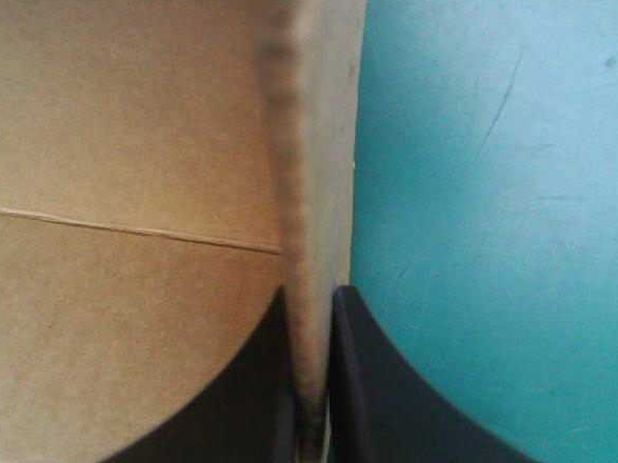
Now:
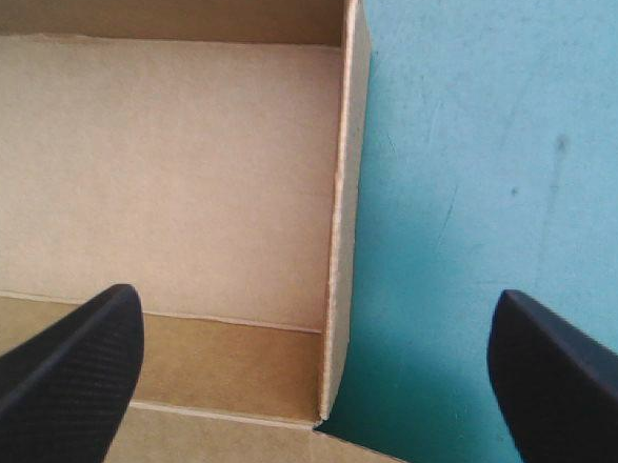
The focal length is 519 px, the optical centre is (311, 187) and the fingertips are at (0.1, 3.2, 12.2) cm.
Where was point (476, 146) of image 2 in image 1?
out of view
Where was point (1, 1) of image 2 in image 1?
out of view
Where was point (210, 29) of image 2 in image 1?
out of view
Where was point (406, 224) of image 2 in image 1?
[439, 115]
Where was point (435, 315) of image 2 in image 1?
[475, 241]
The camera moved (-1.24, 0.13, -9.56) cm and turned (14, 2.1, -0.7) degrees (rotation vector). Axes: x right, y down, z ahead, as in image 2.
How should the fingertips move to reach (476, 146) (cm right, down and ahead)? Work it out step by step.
Same point in image 1: out of view, so can't triangulate
Depth ≈ 30.5 cm
Right of the camera = (x - centre x) × depth / focal length = (476 - 311) × 30.5 / 519 = 9.7 cm
Down from the camera = (y - centre y) × depth / focal length = (146 - 187) × 30.5 / 519 = -2.4 cm
From the fingertips = (right, down, depth) - fingertips = (9.7, -2.4, 30.5) - (0.1, 3.2, 12.2) = (9.6, -5.6, 18.3) cm
Between the fingers? no
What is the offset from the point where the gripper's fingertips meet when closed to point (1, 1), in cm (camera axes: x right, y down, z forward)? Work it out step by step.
Same point in image 1: out of view, so can't triangulate
Depth ≈ 27.6 cm
Right of the camera ≈ -16.3 cm
Down from the camera ≈ -9.8 cm
From the fingertips = (right, down, depth) - fingertips = (-16.3, -9.8, 27.6) - (0.1, 3.2, 12.2) = (-16.4, -13.0, 15.4) cm
Between the fingers? no
